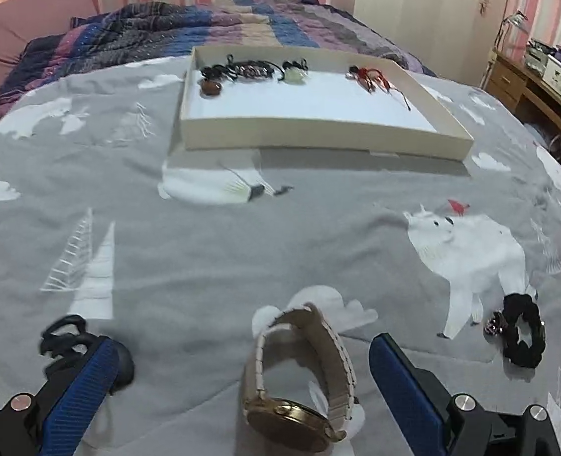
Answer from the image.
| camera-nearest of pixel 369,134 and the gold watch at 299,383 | The gold watch at 299,383 |
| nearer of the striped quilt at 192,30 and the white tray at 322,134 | The white tray |
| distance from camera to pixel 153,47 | 44 inches |
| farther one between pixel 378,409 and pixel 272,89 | Pixel 272,89 |
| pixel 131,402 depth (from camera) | 5 inches |
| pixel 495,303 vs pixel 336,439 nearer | Pixel 336,439 |
